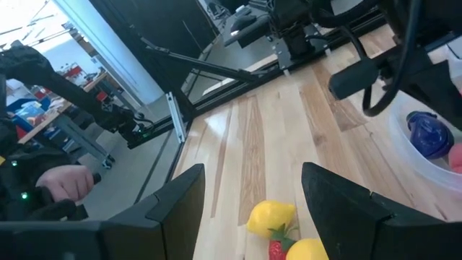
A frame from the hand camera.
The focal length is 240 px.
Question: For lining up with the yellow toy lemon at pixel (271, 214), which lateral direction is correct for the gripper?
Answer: right

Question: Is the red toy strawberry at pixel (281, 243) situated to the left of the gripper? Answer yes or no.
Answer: no

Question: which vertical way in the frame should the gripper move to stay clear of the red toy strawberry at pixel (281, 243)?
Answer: up

